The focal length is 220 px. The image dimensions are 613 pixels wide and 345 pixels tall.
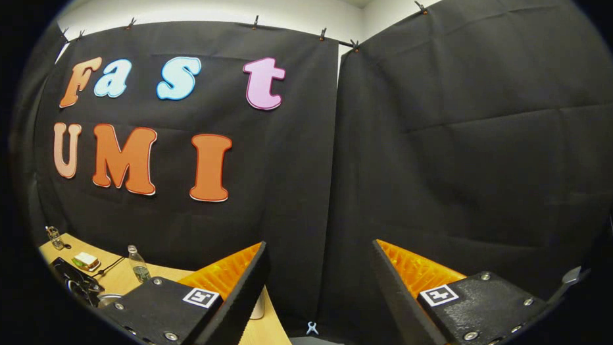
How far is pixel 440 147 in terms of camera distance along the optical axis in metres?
0.486

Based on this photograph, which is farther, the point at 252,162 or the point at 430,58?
the point at 252,162

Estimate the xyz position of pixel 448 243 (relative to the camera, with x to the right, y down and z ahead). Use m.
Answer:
(0.344, 0.199, 0.420)

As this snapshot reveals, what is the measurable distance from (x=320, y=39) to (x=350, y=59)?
19.1cm

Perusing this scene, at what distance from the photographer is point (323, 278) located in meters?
0.819

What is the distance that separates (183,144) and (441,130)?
85.4 cm

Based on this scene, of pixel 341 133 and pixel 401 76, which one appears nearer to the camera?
pixel 401 76

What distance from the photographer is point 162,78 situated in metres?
0.660

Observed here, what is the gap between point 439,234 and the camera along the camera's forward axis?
0.448 m

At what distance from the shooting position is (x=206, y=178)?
0.757 m

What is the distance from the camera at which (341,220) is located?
0.800 metres

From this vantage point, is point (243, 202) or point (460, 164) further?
point (243, 202)

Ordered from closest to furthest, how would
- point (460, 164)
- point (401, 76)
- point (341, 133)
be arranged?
1. point (460, 164)
2. point (401, 76)
3. point (341, 133)

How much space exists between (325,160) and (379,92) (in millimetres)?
364

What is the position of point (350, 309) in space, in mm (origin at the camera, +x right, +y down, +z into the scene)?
(161, 596, 656)

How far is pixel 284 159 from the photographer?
830 millimetres

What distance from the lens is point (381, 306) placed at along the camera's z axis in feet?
1.793

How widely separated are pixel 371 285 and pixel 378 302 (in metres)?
0.078

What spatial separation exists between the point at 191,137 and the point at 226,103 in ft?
0.651

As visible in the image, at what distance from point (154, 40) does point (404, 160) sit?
121.7 centimetres

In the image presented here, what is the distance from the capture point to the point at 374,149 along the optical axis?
28.14 inches

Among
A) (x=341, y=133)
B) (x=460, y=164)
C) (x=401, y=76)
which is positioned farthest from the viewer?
(x=341, y=133)

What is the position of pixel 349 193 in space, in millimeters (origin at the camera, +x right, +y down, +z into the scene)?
(161, 87, 792)
